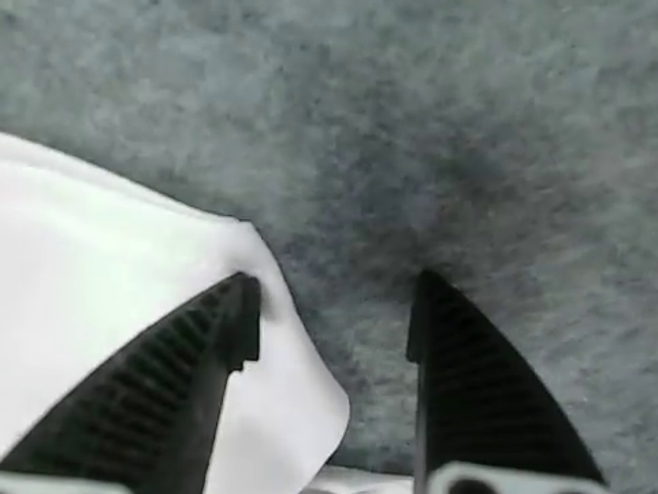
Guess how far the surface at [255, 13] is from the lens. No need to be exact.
9 cm
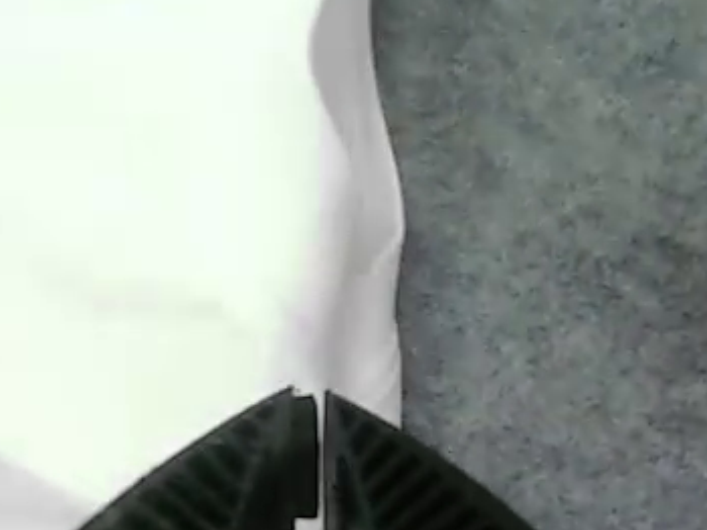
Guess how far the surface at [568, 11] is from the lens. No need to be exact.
17 cm
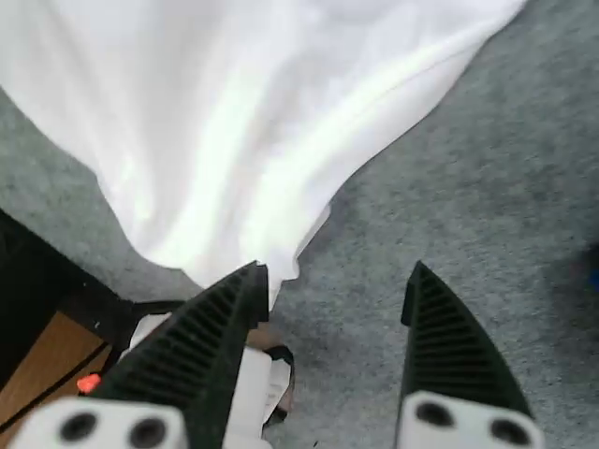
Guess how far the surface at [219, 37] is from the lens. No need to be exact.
16 cm
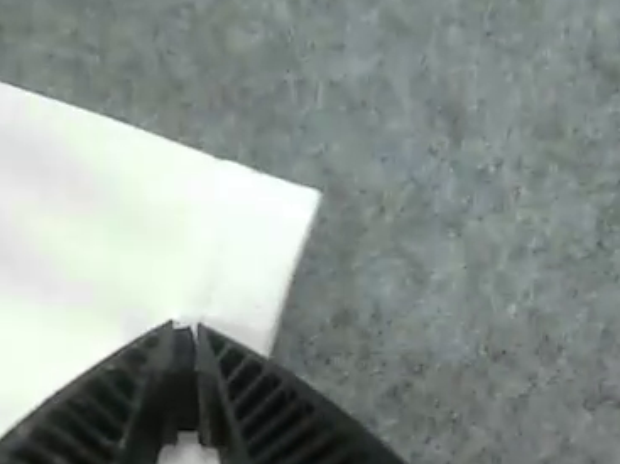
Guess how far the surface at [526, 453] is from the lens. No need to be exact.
16 cm
